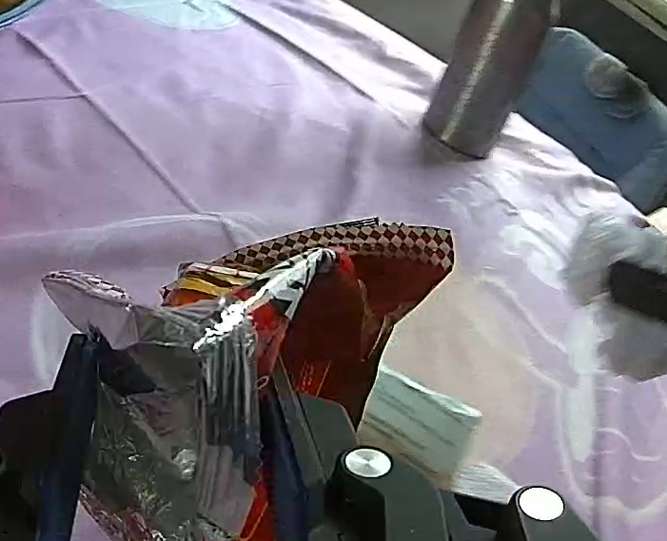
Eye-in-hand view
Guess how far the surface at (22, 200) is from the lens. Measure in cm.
I'd say 26.1 cm.
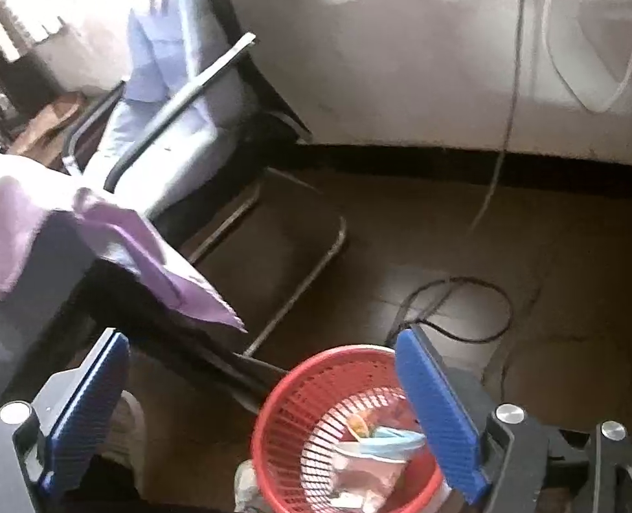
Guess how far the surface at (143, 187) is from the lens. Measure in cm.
I'd say 69.4 cm.
